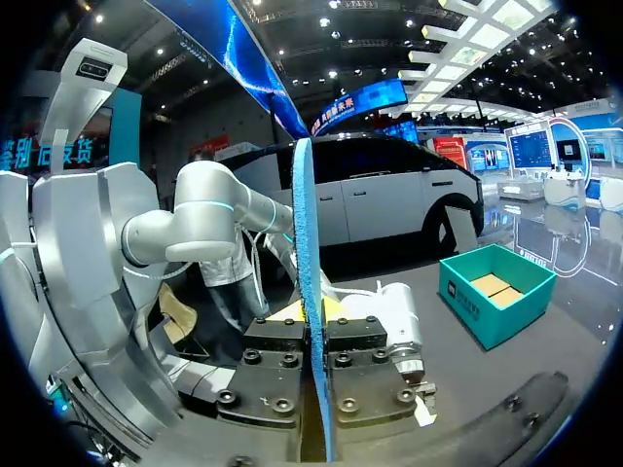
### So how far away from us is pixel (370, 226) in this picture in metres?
2.61

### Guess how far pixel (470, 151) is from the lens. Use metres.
5.25

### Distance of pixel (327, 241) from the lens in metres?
2.70

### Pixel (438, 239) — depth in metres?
2.56

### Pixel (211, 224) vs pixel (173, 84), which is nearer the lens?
pixel (211, 224)

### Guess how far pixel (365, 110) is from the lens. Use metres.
5.32

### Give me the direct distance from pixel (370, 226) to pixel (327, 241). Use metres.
0.59

